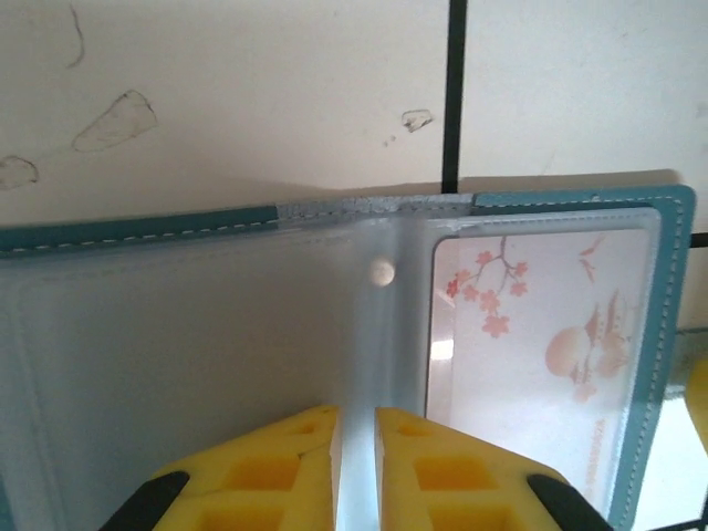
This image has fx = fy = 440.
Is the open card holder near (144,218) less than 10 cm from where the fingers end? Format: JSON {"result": true}
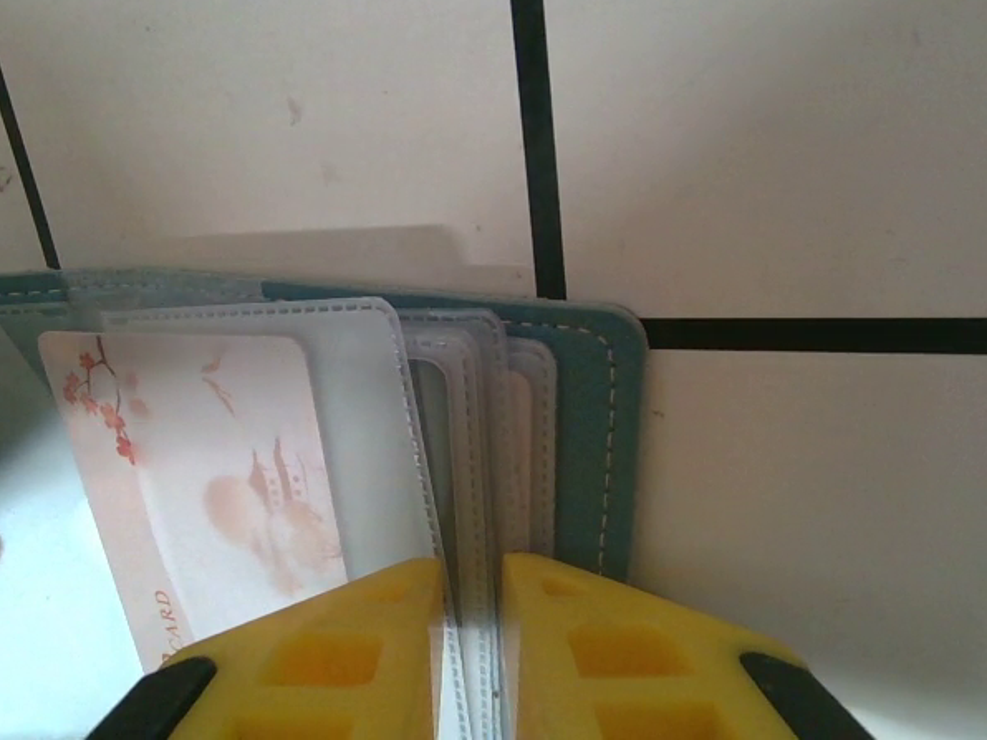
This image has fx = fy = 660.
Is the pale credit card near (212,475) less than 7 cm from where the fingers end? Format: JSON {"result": true}
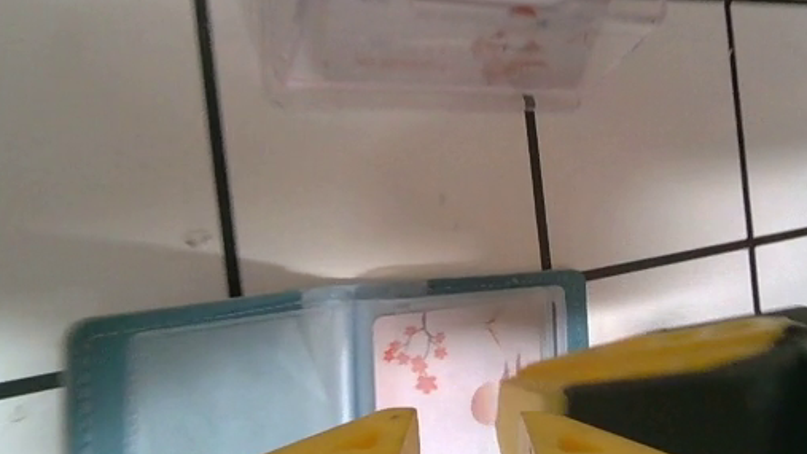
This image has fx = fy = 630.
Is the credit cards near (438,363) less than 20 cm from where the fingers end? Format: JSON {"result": true}
